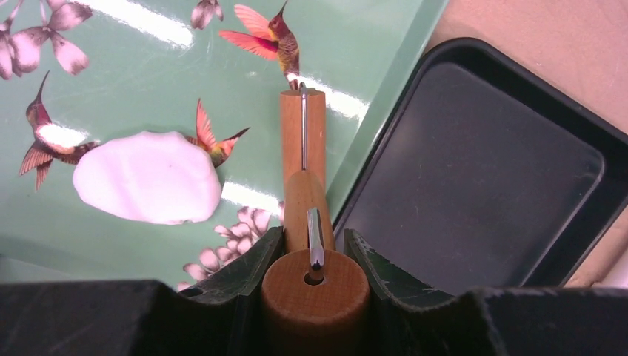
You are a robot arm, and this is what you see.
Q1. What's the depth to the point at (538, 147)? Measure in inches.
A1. About 11 inches.

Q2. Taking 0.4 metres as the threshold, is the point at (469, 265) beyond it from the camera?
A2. No.

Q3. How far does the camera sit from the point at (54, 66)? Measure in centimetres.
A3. About 20 centimetres.

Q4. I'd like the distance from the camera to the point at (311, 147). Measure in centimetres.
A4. About 20 centimetres.

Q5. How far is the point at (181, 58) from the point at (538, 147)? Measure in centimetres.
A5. About 30 centimetres.

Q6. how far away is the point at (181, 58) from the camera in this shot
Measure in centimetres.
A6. About 22 centimetres.

